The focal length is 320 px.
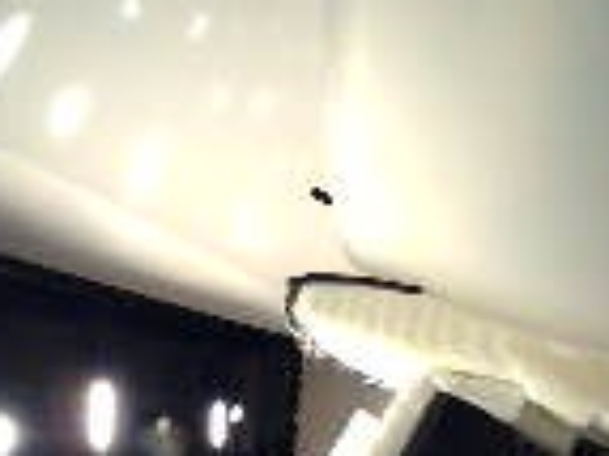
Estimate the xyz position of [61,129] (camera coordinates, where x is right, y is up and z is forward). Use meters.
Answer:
(-0.753, 0.362, 0.909)

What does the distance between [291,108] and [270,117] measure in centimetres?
6.6

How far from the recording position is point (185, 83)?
0.764m

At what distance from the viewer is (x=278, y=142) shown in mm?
963

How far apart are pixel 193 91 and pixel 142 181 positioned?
559 millimetres

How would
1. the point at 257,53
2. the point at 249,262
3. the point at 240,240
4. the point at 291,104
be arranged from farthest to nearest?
the point at 249,262 → the point at 240,240 → the point at 291,104 → the point at 257,53

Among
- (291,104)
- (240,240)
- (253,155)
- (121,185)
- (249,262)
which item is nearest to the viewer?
(291,104)

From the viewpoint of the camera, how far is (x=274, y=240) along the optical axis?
166.1 centimetres

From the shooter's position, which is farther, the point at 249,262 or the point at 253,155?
the point at 249,262

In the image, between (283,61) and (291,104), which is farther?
(291,104)

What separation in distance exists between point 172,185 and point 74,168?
1.287 feet

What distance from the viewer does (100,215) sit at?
1.520 metres

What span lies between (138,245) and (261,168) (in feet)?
4.055

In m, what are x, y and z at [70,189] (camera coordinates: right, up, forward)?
(-1.006, 0.229, 1.274)

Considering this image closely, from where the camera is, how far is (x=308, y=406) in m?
6.318

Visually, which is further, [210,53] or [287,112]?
[287,112]

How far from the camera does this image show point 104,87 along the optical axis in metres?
0.761

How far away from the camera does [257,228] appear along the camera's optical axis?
153.7 cm

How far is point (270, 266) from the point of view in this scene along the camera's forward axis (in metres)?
2.071

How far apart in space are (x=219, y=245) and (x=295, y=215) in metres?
0.622

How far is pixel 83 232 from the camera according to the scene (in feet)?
5.718

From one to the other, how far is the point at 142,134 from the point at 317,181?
0.572 metres

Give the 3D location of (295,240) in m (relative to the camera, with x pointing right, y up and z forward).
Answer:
(-0.042, -0.060, 1.650)
